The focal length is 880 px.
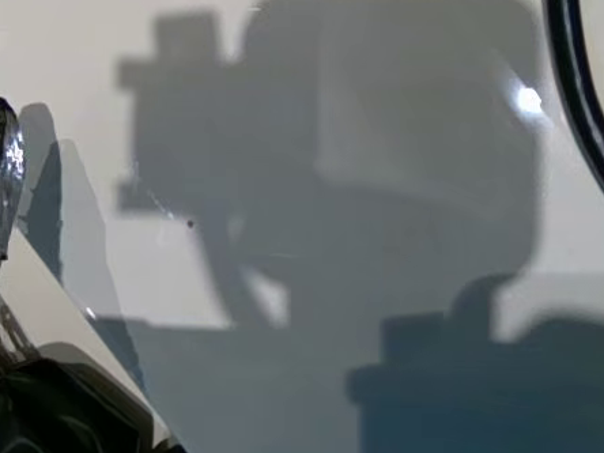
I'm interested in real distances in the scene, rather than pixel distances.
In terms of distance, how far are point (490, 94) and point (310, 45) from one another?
0.093 feet

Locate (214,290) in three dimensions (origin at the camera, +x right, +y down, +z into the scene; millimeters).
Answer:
(-14, 10, 141)

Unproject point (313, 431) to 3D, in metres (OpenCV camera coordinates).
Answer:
(0.001, 0.033, 0.142)

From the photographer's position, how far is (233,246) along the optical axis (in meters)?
0.140

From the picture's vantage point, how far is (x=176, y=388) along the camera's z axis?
0.468 feet

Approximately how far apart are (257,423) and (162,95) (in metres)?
0.055

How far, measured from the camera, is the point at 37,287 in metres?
0.273

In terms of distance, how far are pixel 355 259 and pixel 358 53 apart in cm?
3.2

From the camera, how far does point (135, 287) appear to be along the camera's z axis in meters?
0.141

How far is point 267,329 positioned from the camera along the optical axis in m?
0.141

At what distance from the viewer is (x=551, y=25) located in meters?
0.129

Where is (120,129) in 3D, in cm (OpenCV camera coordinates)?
(-2.9, -1.5, 13.8)

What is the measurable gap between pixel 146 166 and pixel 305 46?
3.1 centimetres

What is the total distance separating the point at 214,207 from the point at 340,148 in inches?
0.86

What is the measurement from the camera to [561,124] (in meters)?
0.135

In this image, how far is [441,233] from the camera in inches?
5.42

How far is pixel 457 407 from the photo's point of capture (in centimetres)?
14.1
